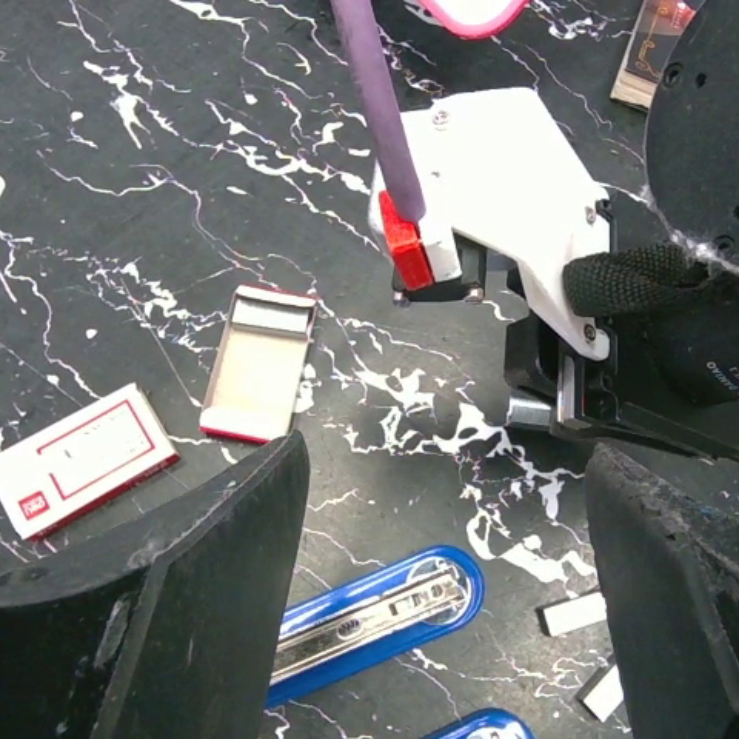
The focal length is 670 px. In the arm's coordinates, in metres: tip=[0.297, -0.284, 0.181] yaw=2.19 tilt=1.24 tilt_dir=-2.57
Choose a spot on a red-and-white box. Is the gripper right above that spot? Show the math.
Red-and-white box: at (80, 461)
Where the gripper would land: (392, 540)
Error right in the picture ≈ -0.135 m
Error up in the picture ≈ 0.029 m
Picture right, in the arm's axes = (cos(yaw), sin(yaw)) = (cos(2.19), sin(2.19)) = (-0.580, 0.814)
Picture up, in the arm's axes = (-sin(yaw), cos(yaw)) = (-0.814, -0.580)
Move = error right · picture right + error up · picture up = -0.135 · (-0.580, 0.814) + 0.029 · (-0.814, -0.580) = (0.055, -0.127) m
New position = tip + move = (0.297, -0.284) + (0.055, -0.127) = (0.352, -0.411) m
Distance to move = √(0.055² + (-0.127)²) = 0.138 m
Lined up (within 0.02 m)? 0.138 ≥ 0.02, so no
